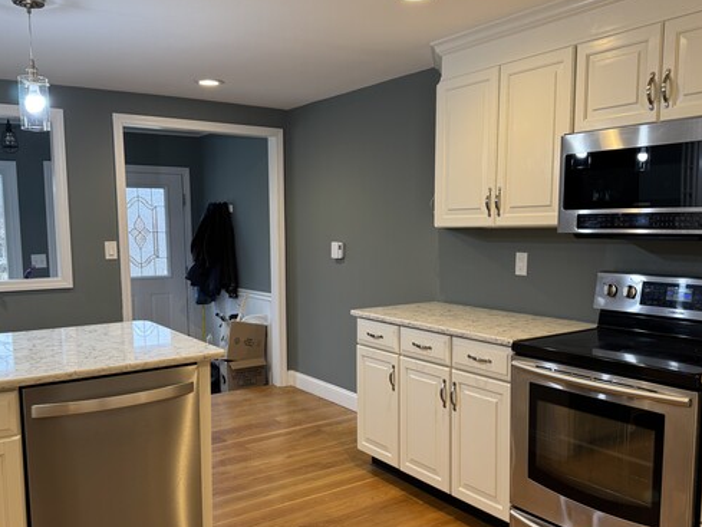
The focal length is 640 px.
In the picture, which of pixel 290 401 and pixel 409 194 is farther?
pixel 290 401

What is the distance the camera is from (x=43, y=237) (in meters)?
6.03

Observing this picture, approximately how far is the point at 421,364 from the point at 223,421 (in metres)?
1.94

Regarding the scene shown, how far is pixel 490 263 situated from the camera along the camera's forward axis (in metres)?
3.52

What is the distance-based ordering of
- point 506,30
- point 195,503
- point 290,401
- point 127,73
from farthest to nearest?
point 290,401, point 127,73, point 506,30, point 195,503

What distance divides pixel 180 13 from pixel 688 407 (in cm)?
257

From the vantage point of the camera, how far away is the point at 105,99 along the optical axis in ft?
14.7

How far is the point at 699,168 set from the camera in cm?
228

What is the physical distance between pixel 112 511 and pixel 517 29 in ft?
8.67

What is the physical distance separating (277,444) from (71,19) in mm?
2600

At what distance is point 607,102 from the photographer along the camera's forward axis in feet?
8.62

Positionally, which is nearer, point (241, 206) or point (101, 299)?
point (101, 299)

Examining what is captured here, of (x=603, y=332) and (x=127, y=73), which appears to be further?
(x=127, y=73)

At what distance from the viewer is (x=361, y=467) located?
142 inches

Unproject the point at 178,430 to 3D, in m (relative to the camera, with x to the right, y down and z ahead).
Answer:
(-0.64, 0.62, 2.34)

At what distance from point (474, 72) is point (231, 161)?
12.2 ft

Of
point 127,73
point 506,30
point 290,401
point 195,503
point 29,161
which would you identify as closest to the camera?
point 195,503

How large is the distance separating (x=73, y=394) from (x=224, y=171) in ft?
15.4

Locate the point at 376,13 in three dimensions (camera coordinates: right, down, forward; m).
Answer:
(0.11, -1.11, 2.90)

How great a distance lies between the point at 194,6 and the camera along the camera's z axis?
2.81 meters

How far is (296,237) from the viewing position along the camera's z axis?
17.3 ft

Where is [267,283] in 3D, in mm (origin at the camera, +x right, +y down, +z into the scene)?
(-770, 189, 5873)

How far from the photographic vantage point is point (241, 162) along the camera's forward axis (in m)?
6.26
